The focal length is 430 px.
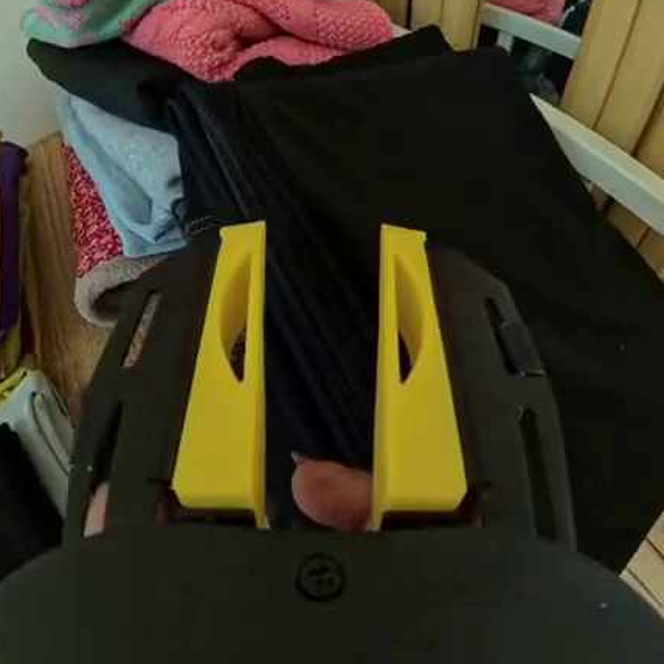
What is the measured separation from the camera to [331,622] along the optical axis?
0.158 ft

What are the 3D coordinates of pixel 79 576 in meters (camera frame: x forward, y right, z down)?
(0.049, -0.033, 0.034)

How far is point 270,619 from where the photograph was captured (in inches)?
1.89

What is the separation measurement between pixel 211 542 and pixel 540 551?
0.144ft

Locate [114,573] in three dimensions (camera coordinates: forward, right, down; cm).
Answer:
(5.0, -2.8, 3.3)

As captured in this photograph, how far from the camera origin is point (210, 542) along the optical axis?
0.05 m

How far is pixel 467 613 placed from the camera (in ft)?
0.16

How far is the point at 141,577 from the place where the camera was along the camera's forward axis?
0.164 feet

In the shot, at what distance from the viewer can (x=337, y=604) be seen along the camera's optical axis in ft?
0.16

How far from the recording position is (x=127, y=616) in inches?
1.81

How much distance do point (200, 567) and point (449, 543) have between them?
0.03 m

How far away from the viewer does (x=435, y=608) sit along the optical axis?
0.05m

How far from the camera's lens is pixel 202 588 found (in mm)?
50

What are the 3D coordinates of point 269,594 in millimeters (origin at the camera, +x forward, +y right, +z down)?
(50, -8, 33)
